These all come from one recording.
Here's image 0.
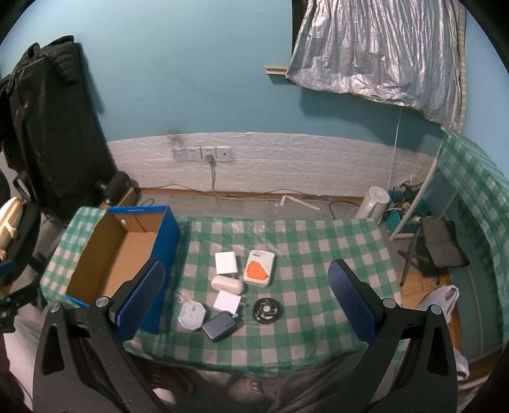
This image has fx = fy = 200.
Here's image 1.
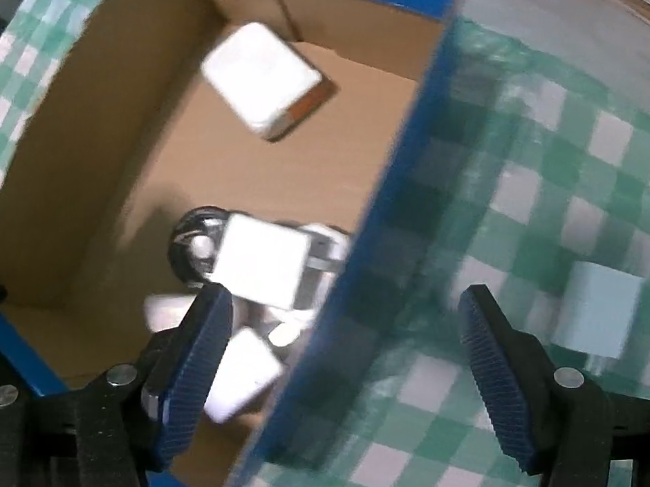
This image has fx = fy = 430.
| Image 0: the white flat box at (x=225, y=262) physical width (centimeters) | 5 |
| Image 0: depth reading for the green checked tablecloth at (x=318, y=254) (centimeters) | 51 |
